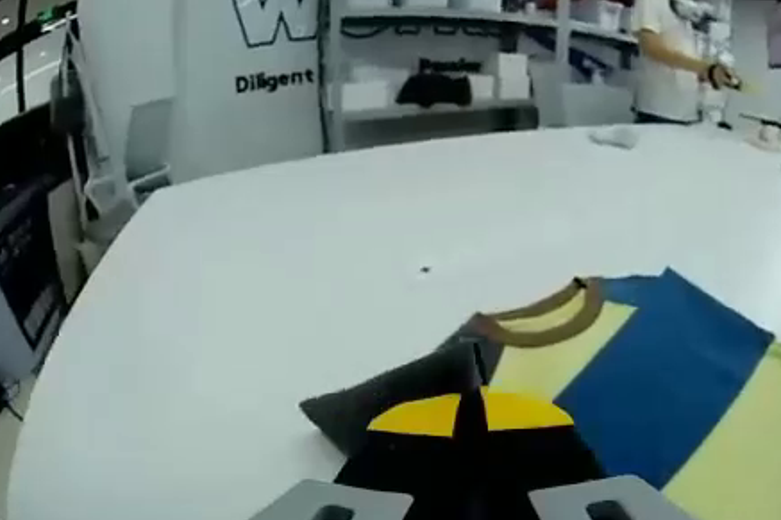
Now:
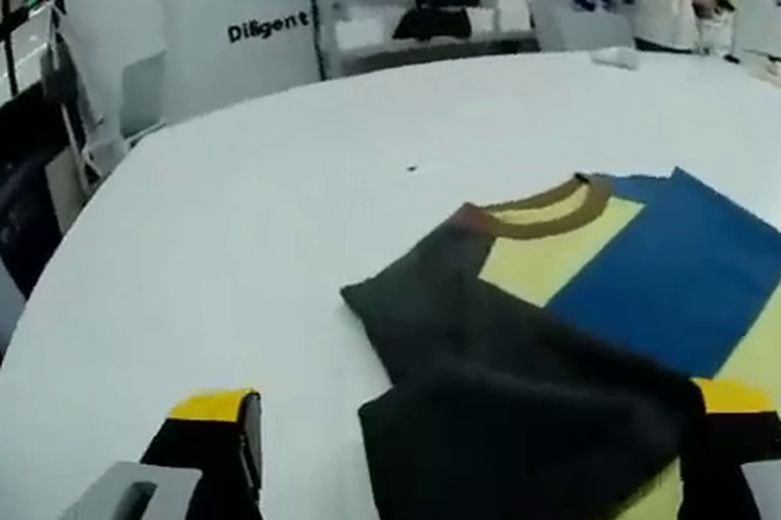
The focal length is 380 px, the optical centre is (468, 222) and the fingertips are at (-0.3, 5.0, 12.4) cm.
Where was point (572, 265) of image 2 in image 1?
[572, 369]
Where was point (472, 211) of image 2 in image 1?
[482, 320]
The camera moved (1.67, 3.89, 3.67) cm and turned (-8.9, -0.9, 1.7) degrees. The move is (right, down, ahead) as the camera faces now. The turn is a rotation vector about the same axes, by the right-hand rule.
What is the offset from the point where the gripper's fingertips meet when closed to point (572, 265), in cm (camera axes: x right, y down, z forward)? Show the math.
In image 1: (572, 369)
Lens distortion: too large to triangulate
Estimated depth: about 24.0 cm
Right of the camera: about 6.8 cm
Down from the camera: about 2.8 cm
Offset = (right, down, depth) - fingertips = (6.8, 2.8, 24.0) - (-0.3, 5.0, 12.4) = (7.1, -2.2, 11.6) cm
Between the fingers? no
